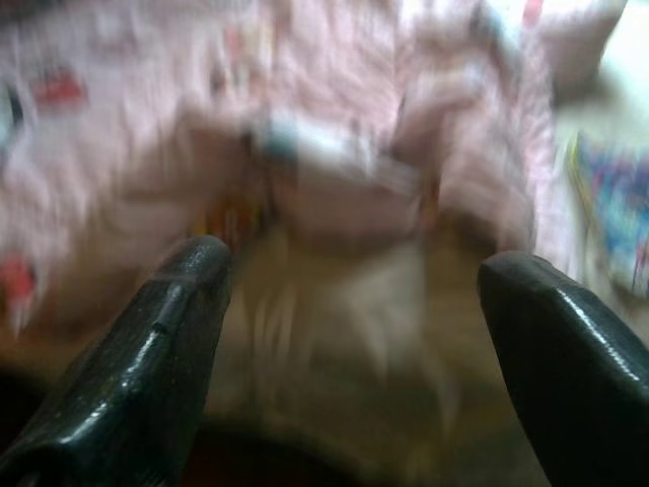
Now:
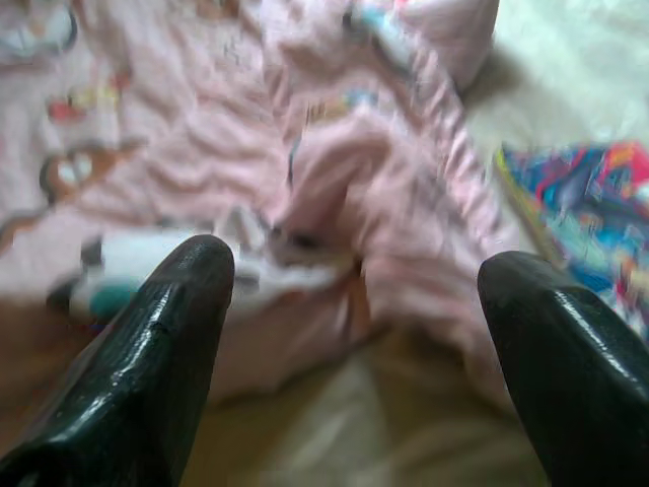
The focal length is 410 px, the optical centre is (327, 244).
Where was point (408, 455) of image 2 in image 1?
[436, 305]
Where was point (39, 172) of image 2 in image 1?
[210, 71]
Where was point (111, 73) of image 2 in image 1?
[272, 16]
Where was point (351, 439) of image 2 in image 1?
[397, 284]
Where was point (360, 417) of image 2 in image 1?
[408, 273]
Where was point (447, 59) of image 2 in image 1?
[553, 57]
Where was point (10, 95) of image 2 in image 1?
[198, 17]
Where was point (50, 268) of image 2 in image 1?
[240, 103]
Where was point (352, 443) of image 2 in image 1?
[397, 287]
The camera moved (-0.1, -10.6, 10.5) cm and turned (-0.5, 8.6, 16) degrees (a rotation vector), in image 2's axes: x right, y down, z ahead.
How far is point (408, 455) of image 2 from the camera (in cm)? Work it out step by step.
Match in image 1: (436, 305)
Lens distortion: small
With the camera's turn undone = (436, 305) rotated by (0.5, -8.6, -16) degrees = (384, 277)
Disparity in y = 277 − 455 = -178 px
Pixels from centre = 277 − 244 = 33 px
Depth = (focal length × move down − pixels from centre × move ahead) ÷ disparity = (410 × (-10.6) − 33 × 10.5) ÷ (-178) = (-4346 − 346.5) ÷ (-178) = -4692.5 ÷ (-178) = 26.4 cm
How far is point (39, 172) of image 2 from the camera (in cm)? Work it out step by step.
Match in image 1: (210, 71)
Lens distortion: small
With the camera's turn undone = (210, 71) rotated by (0.5, -8.6, -16) degrees = (92, 106)
Disparity in y = 106 − 172 = -66 px
Pixels from centre = 106 − 244 = -138 px
Depth = (focal length × move down − pixels from centre × move ahead) ÷ disparity = (410 × (-10.6) − (-138) × 10.5) ÷ (-66) = (-4346 − (-1449)) ÷ (-66) = -2897 ÷ (-66) = 43.9 cm
